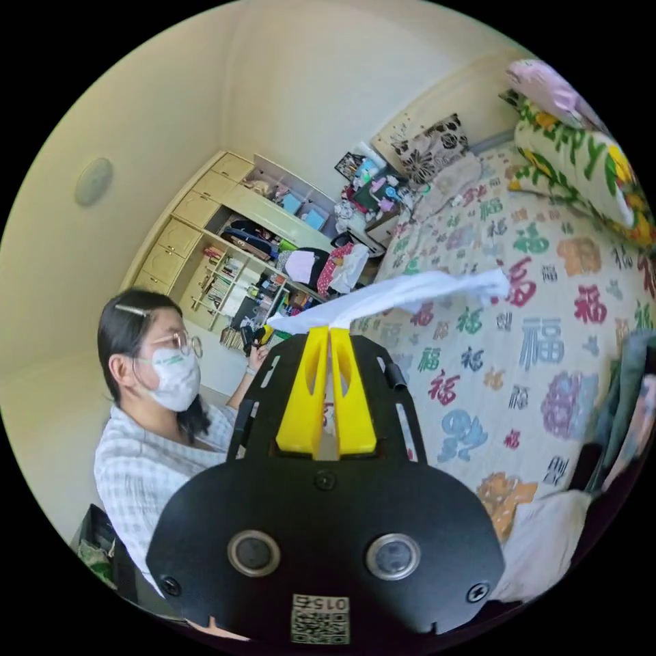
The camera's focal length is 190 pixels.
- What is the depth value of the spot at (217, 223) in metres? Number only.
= 2.07
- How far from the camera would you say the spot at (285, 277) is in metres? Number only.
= 2.31
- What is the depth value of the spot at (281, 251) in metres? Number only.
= 2.37
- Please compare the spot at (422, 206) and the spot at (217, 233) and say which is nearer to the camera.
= spot at (422, 206)
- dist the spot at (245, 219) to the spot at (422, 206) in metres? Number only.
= 2.25
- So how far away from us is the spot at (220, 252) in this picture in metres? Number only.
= 2.32
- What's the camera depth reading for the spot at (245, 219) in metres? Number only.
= 2.22
